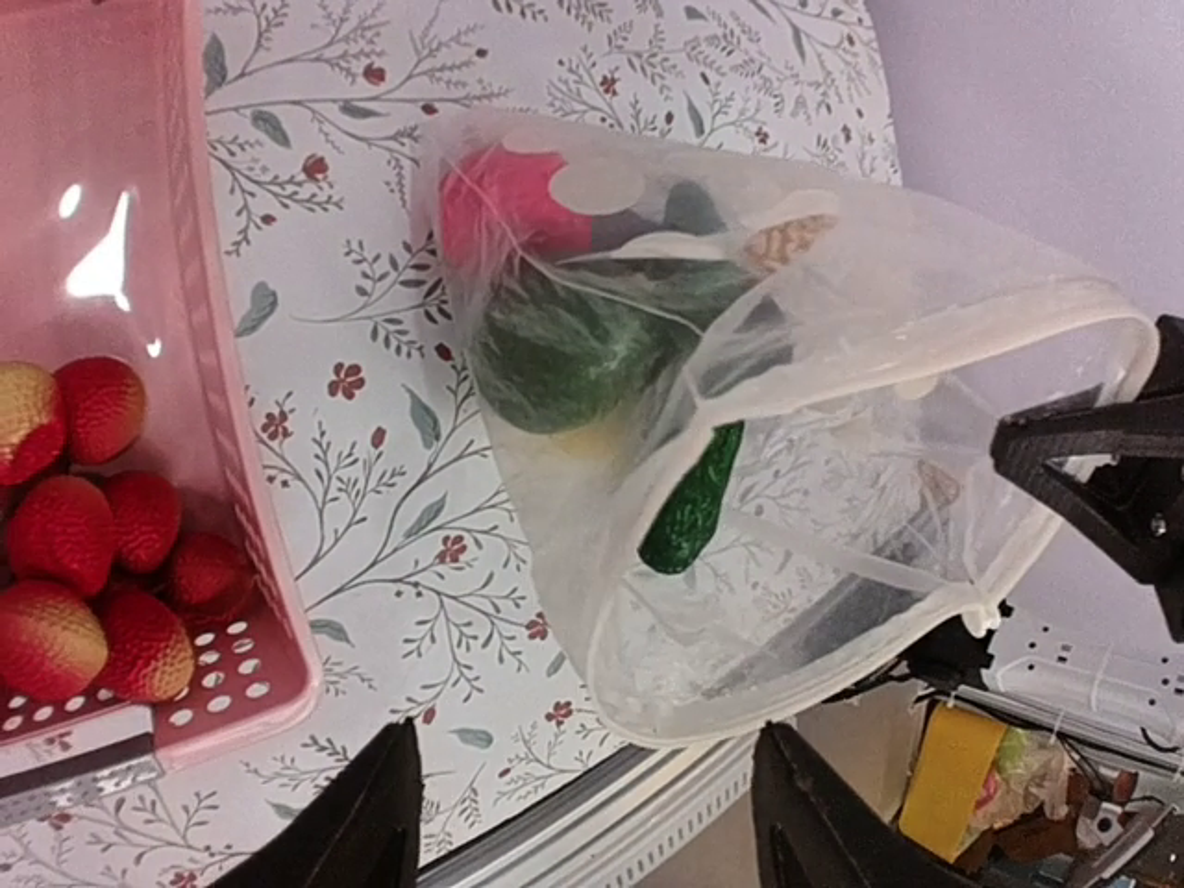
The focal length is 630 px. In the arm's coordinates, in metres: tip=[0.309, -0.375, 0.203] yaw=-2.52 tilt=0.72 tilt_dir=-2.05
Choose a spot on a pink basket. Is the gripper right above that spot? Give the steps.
Pink basket: at (108, 232)
Where the gripper would land: (302, 505)
Error right in the image ≈ -0.079 m
Error up in the image ≈ 0.115 m
Image right, in the arm's axes = (cos(yaw), sin(yaw)) = (cos(-2.52), sin(-2.52)) = (-0.813, -0.582)
Image up, in the arm's axes = (-sin(yaw), cos(yaw)) = (0.582, -0.813)
Move = error right * image right + error up * image up = -0.079 * (-0.813, -0.582) + 0.115 * (0.582, -0.813) = (0.131, -0.048) m
Goal = tip + move = (0.309, -0.375) + (0.131, -0.048) = (0.440, -0.423) m
Distance to move = sqrt(0.131^2 + (-0.048)^2) = 0.140 m
Lined up (within 0.02 m)? 0.140 >= 0.02, so no
